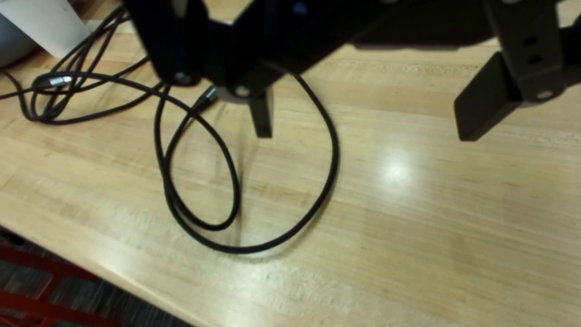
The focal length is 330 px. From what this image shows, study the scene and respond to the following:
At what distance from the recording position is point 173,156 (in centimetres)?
28.3

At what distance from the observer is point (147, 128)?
30.7 cm

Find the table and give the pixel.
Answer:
(431,236)

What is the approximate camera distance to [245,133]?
275mm
